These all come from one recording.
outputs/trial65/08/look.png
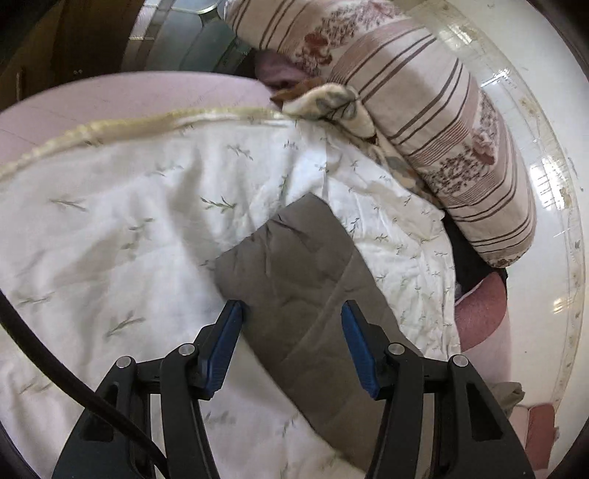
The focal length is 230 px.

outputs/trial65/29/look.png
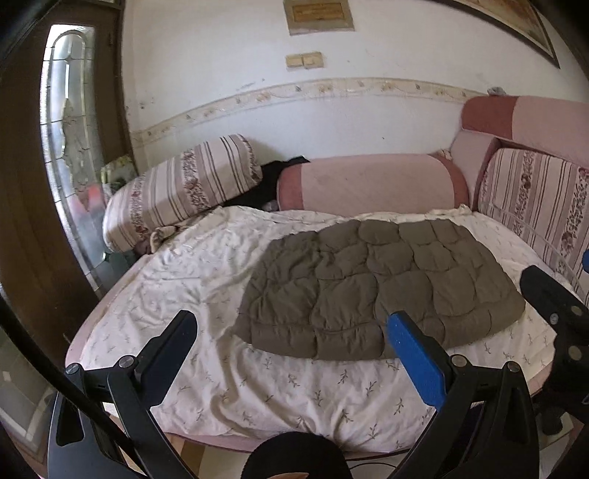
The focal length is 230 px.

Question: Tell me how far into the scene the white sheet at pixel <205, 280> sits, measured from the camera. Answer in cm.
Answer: It's roughly 57.2 cm from the lens.

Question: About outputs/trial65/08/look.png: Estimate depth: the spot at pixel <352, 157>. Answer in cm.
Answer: Somewhere near 26.0 cm.

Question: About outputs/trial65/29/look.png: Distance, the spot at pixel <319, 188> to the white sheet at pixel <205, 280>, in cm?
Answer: Roughly 52.7 cm.

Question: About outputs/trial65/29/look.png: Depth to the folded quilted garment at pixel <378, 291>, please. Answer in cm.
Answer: Its depth is about 34.0 cm.

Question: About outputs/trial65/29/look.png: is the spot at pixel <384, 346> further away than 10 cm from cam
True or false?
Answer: true

